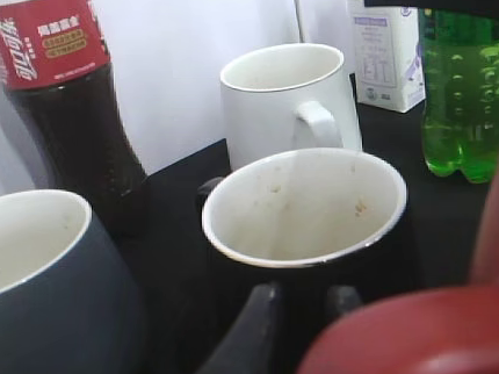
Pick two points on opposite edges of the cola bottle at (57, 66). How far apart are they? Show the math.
Physical span ≈ 5.8 cm
Opposite edges: (3, 85), (108, 50)
Span in pixels = sqrt((108 - 3)^2 + (85 - 50)^2) = 111 px
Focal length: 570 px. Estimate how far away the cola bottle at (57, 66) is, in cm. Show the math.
Distance = focal length * physical span / span in pixels = 570 * 5.8 / 111 = 29.8 cm
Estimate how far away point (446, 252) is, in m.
0.30
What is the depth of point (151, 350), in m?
0.27
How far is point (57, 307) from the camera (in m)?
0.21
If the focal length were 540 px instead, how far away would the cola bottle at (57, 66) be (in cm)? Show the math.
Distance = focal length * physical span / span in pixels = 540 * 5.8 / 111 = 28.2 cm
